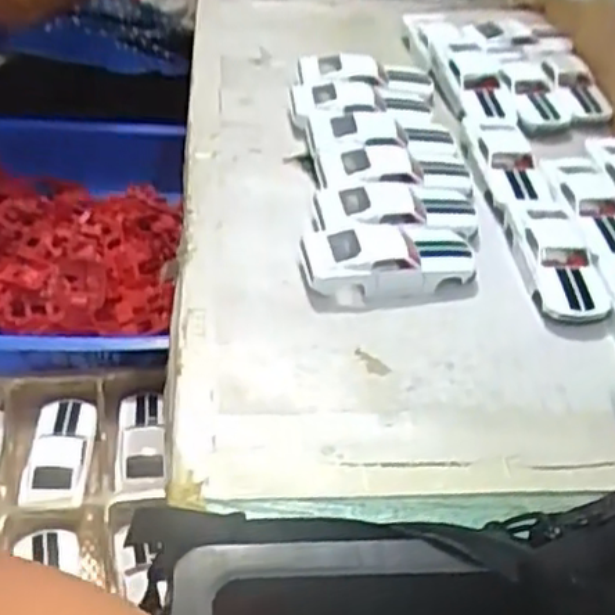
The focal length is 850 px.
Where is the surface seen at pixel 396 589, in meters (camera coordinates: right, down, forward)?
(0.038, 0.122, 0.355)

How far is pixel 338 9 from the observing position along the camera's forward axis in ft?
3.110

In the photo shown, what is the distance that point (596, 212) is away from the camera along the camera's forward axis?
67.2 cm

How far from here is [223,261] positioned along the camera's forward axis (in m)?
0.627

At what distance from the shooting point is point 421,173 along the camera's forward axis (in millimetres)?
688

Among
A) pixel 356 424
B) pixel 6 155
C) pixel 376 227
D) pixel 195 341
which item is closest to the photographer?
pixel 356 424

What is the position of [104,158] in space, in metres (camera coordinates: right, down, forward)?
(-0.246, -0.180, 1.077)

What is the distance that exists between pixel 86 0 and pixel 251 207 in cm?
71.3

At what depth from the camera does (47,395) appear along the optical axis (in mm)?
820

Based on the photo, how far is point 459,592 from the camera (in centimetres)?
35.7

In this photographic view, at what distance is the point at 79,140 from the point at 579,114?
58.7 centimetres

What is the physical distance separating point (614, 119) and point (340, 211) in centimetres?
32.8

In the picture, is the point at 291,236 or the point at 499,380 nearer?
the point at 499,380

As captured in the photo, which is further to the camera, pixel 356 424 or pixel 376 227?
pixel 376 227

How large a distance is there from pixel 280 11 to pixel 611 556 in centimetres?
80.3

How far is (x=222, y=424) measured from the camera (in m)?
0.523

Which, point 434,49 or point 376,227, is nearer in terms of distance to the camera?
point 376,227

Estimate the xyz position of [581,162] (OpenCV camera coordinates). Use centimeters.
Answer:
(23.5, -12.4, 72.3)

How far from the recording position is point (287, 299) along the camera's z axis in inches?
23.59

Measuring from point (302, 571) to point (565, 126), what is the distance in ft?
1.890

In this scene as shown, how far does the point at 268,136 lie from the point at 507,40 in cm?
28.1

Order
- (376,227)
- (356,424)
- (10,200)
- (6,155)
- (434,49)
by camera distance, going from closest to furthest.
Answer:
(356,424) → (376,227) → (434,49) → (10,200) → (6,155)

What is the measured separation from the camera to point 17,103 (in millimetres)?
1139
